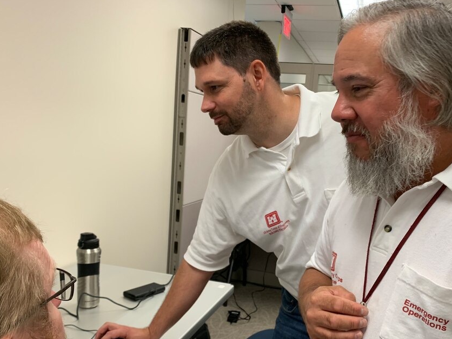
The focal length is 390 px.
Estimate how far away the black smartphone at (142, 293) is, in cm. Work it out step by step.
Edges: (124, 297), (166, 284)
True size parallel to the image plane ≈ 18.1 cm
Size in the image = √((166 - 124)² + (297 - 284)²) = 44 px
Depth = focal length × true size / size in the image = 390 × 18.1 / 44 = 160.4 cm
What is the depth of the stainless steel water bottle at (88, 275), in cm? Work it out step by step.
Edges: (88, 232), (88, 309)
True size parallel to the image plane ≈ 29.5 cm
Size in the image = 309 - 232 = 77 px
Depth = focal length × true size / size in the image = 390 × 29.5 / 77 = 149.4 cm
